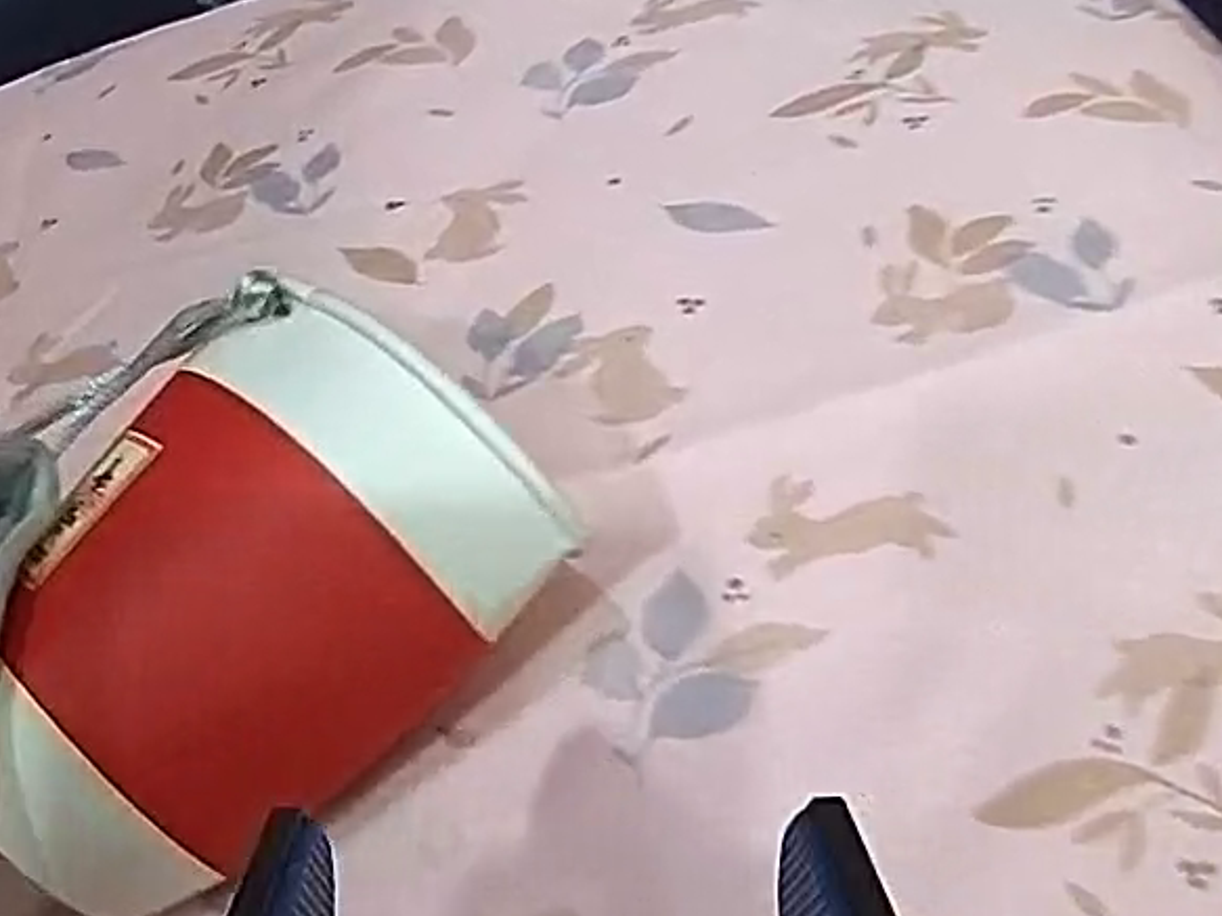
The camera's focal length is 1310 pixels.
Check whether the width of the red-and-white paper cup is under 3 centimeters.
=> No
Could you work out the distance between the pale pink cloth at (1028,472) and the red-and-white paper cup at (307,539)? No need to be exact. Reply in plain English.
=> Estimated: 11 centimeters.
